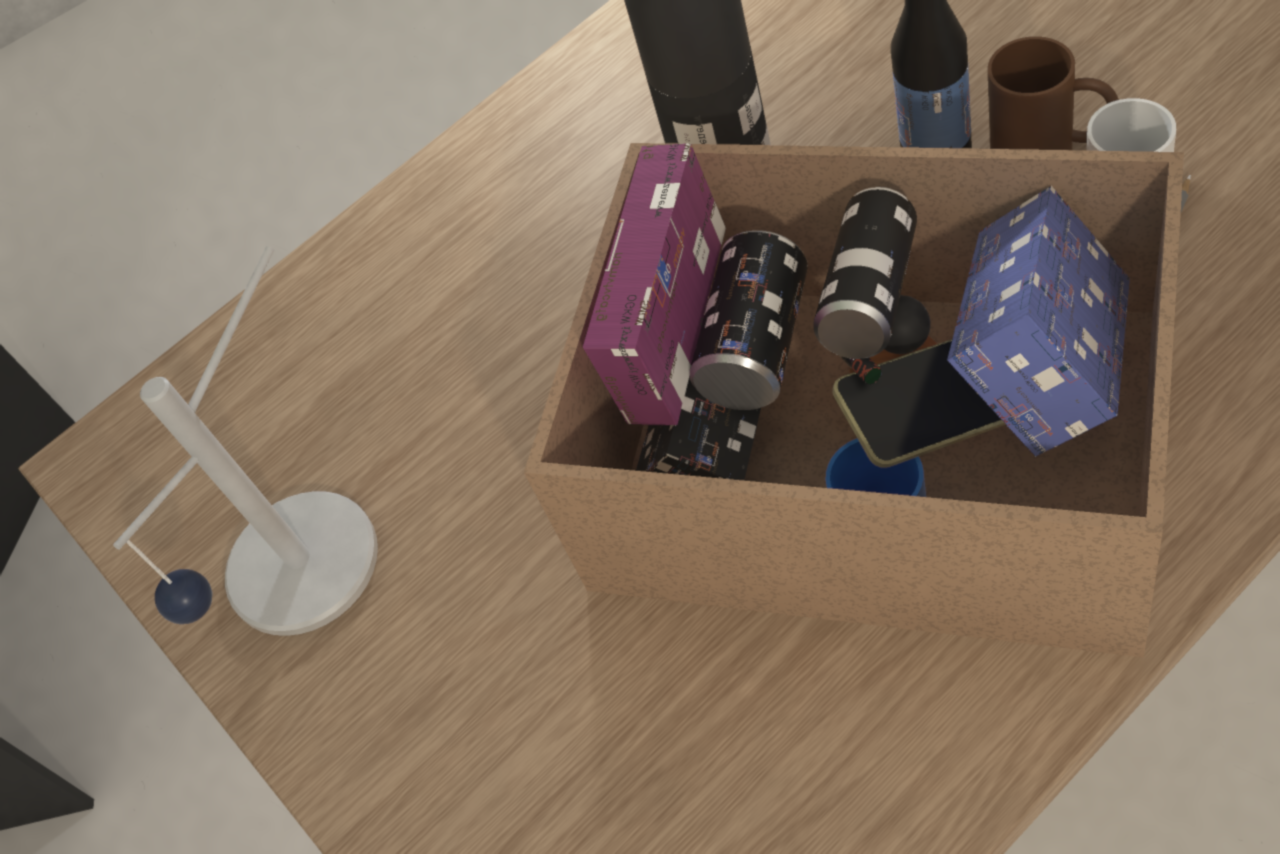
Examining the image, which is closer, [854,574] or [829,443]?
[854,574]

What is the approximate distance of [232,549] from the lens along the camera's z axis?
3.844 feet

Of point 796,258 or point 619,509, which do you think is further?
point 796,258

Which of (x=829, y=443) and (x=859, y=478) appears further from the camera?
(x=829, y=443)

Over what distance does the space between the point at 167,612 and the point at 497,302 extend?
41.0 centimetres

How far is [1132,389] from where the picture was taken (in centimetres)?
108.3

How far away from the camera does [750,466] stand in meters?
1.120

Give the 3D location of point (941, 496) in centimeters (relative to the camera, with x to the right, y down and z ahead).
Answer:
(22.3, 5.2, 106.8)

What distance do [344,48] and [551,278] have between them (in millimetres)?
1760

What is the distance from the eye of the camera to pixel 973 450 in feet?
3.556

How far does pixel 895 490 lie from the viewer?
3.439 ft

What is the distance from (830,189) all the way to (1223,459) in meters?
0.346

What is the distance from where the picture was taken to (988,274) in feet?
3.252

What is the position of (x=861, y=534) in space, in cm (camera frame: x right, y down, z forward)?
(14.1, 6.9, 91.9)

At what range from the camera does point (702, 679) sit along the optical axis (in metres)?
1.031

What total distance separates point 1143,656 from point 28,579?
72.62 inches

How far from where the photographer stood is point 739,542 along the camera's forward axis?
967mm
